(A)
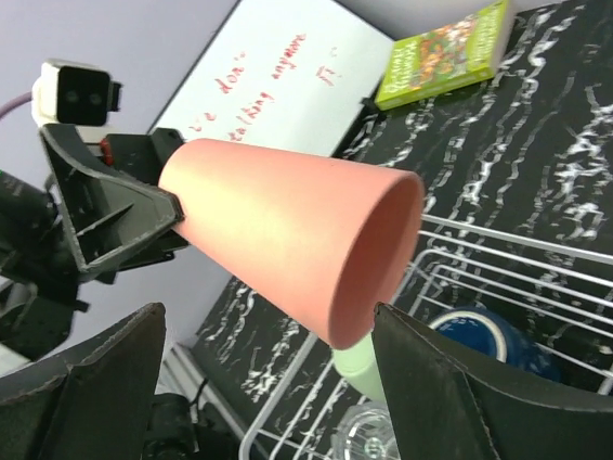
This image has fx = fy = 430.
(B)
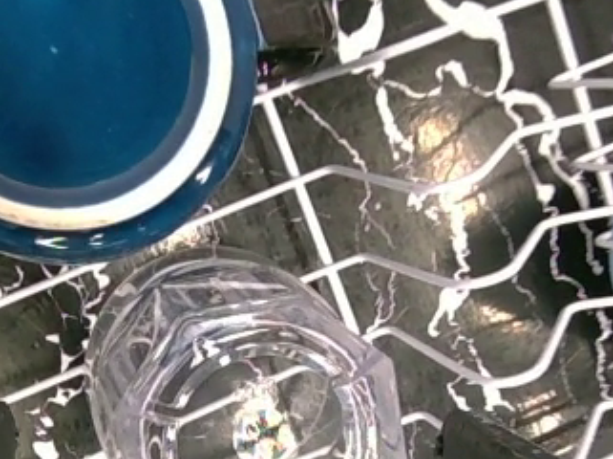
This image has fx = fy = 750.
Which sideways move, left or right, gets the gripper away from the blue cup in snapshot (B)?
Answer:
Right.
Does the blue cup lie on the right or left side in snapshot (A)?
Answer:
Right.
